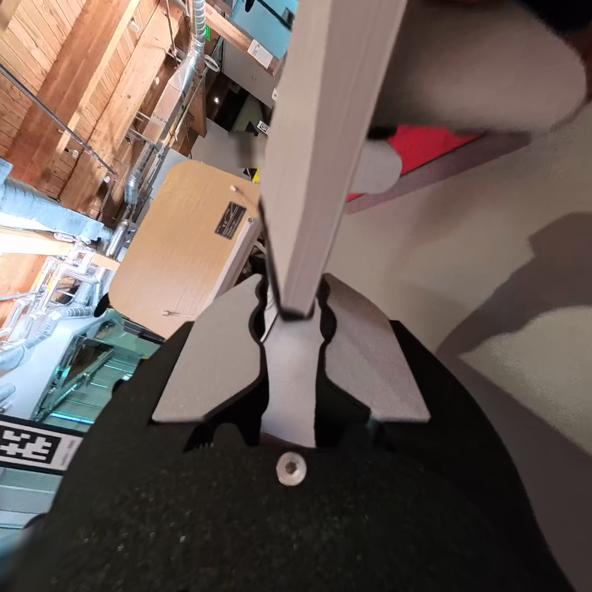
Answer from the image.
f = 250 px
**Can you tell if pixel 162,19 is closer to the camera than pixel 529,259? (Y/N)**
N

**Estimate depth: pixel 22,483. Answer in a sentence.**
Measured from the camera, pixel 22,483 is 441.0 cm away.

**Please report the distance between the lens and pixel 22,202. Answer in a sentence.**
Pixel 22,202 lies at roughly 235.5 cm from the camera.

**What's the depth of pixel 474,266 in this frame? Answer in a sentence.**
The range from the camera to pixel 474,266 is 17.6 cm.

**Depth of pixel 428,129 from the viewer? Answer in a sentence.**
The depth of pixel 428,129 is 23.1 cm.

